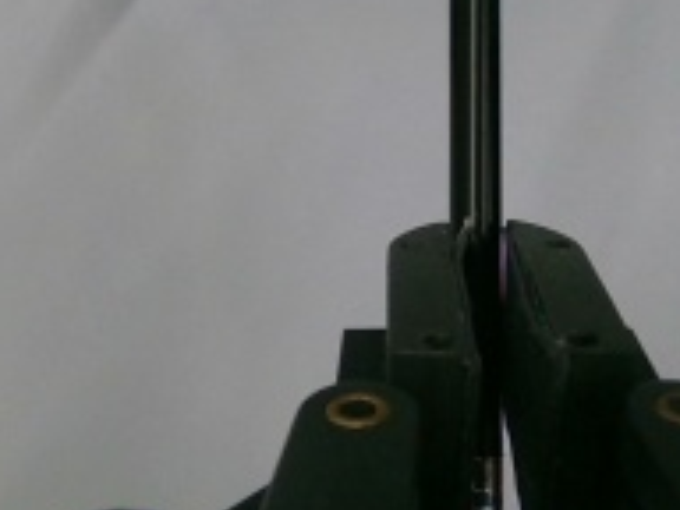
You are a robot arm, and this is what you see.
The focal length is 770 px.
Measured in 3D, the distance from the surface at (370, 370) to the handle located at (472, 15) is 4.4 centimeters.
A straight line from the surface at (154, 366) to the surface at (143, 430) would be 1.7 centimeters long.
The camera's distance to the handle located at (472, 15) comes out to 9.2 centimeters.
The camera's distance to the surface at (451, 316) comes out to 8.2 centimeters.
The z-distance from the camera to the surface at (143, 430) is 21.0 centimeters.
From where the picture was taken, the surface at (525, 267) is about 9.0 centimeters away.
The surface at (465, 423) and the surface at (175, 246) sit about 16.4 centimeters from each other.
Out of the surface at (370, 370) and the surface at (175, 246), the one further from the camera is the surface at (175, 246).
